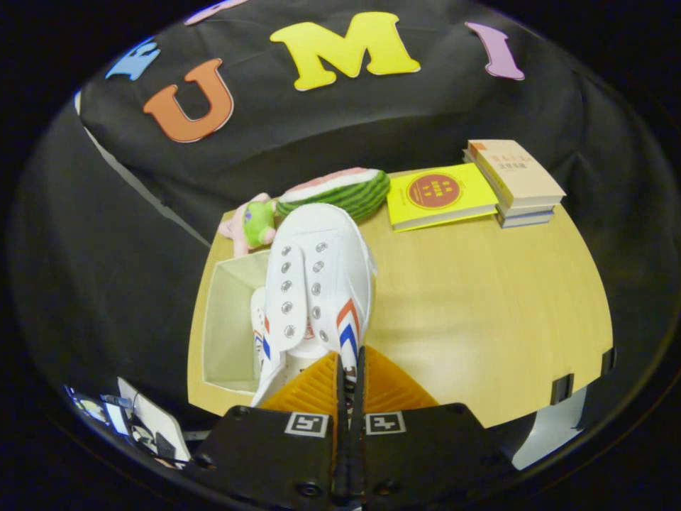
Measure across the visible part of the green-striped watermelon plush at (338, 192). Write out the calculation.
True span: about 24.2 cm
Endpoints: (288, 189), (385, 196)
Span in the image = sqrt((385 - 288)^2 + (196 - 189)^2) = 97 px
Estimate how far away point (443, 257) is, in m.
0.488
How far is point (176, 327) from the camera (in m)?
0.723
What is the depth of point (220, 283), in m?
0.405
